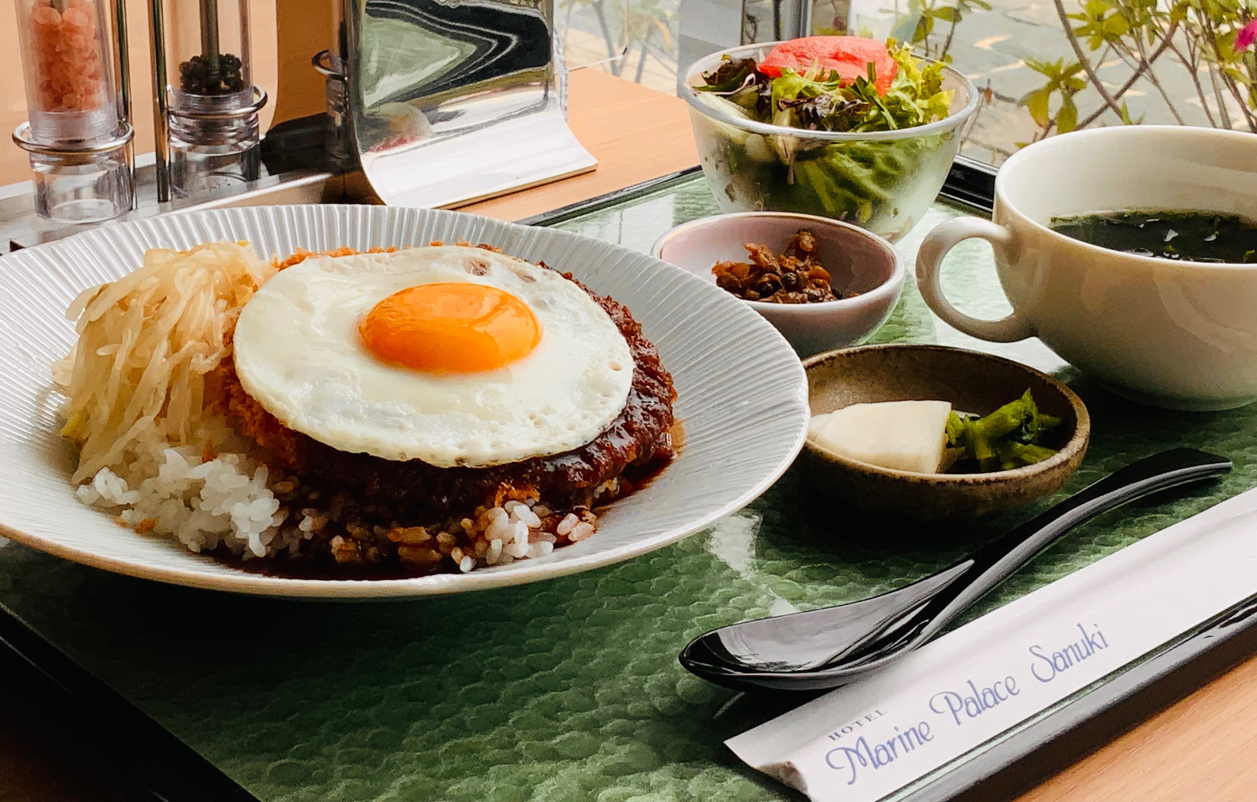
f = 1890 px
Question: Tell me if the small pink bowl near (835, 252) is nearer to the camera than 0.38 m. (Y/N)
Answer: N.

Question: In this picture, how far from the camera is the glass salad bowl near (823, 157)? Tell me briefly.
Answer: Roughly 0.725 m.

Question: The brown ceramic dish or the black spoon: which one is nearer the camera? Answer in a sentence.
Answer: The black spoon is closest.

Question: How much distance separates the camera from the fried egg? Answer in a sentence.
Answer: I'd estimate 0.543 m.

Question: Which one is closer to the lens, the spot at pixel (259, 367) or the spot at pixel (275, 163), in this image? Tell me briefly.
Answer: The spot at pixel (259, 367), it seems.

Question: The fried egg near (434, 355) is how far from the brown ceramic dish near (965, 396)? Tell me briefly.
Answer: About 0.187 m apart.

